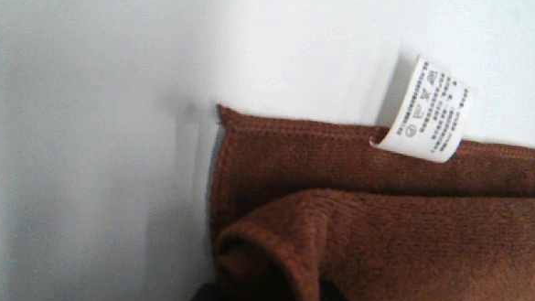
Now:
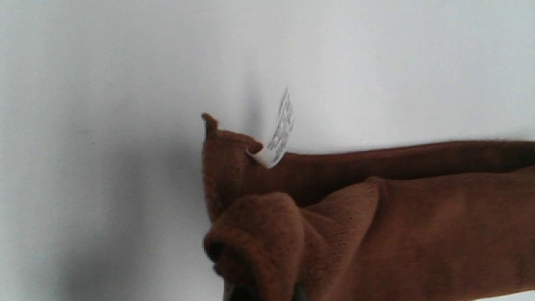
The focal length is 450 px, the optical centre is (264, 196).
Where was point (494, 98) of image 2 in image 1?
out of view
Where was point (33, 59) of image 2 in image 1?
out of view
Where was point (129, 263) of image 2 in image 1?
out of view
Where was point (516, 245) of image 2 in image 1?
out of view
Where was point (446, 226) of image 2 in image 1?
out of view
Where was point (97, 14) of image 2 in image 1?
out of view
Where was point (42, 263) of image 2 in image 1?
out of view
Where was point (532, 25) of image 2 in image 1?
out of view
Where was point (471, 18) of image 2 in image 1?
out of view
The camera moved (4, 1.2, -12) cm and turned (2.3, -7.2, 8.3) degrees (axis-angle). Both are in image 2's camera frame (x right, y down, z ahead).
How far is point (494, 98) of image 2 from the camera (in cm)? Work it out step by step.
In image 1: out of view, so can't triangulate
Depth ~ 31.6 cm
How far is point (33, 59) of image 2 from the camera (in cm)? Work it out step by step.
In image 1: out of view, so can't triangulate
Depth ~ 22.0 cm
